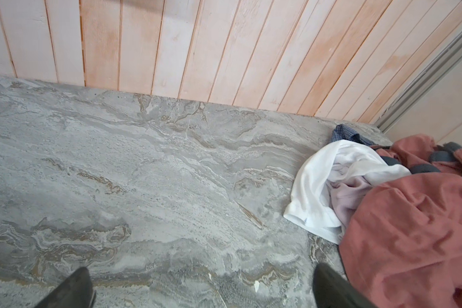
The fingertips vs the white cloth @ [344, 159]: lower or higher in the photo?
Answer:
In the photo, the fingertips appear lower than the white cloth @ [344, 159].
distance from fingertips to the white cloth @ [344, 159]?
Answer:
Measured at the fingertips, my distance to the white cloth is 416 millimetres.
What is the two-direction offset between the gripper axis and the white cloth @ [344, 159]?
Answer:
The in-plane displacement from the gripper axis to the white cloth @ [344, 159] amounts to 267 millimetres right and 115 millimetres down.
